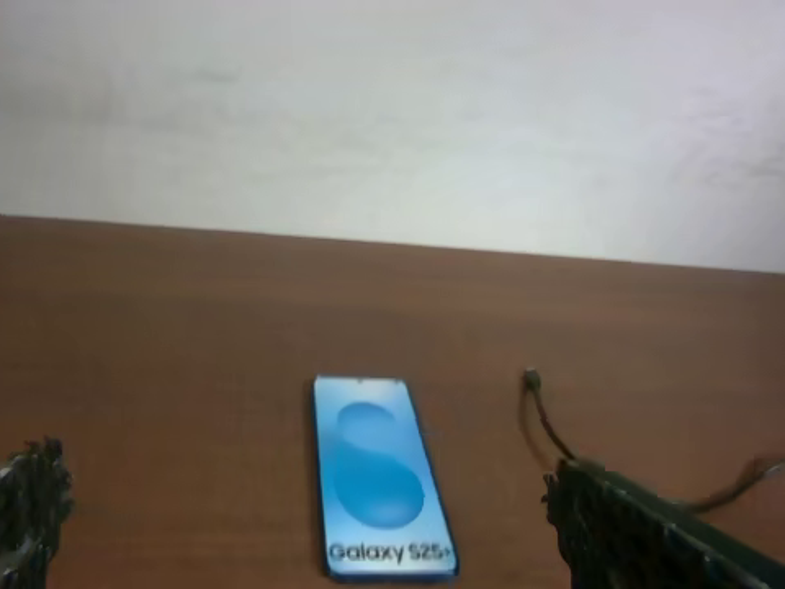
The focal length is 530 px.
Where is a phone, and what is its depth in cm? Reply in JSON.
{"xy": [388, 534], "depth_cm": 30.1}
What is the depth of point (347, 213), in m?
0.626
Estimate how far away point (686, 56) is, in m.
0.556
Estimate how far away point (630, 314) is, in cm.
55.9
